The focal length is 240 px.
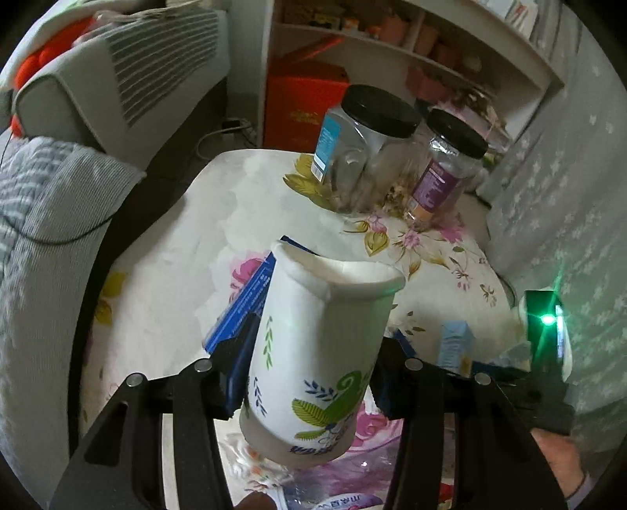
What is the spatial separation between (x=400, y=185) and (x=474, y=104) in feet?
2.306

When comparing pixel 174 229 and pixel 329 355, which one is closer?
pixel 329 355

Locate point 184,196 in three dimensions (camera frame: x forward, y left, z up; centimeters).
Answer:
(32.3, 18.9, 9.6)

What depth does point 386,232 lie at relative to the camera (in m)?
0.326

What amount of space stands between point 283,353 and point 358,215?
29.0 centimetres

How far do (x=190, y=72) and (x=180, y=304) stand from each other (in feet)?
2.017

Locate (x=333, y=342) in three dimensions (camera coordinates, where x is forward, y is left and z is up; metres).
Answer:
(0.062, -0.006, -0.022)

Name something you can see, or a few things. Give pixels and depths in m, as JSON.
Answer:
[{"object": "paper cup", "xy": [318, 353], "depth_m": 0.062}, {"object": "table", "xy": [188, 255], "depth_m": 0.268}]

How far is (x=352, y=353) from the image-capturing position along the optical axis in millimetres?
65

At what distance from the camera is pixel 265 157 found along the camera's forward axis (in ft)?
1.181

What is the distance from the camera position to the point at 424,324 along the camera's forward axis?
0.266 m

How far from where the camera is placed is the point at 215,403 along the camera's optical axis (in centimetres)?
6.2

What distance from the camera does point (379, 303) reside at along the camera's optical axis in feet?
0.217

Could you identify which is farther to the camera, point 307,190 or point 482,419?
point 307,190

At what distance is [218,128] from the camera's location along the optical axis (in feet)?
2.538

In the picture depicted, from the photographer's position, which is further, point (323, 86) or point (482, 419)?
point (323, 86)

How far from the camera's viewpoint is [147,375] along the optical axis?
187 millimetres

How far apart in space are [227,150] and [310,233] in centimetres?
64.4
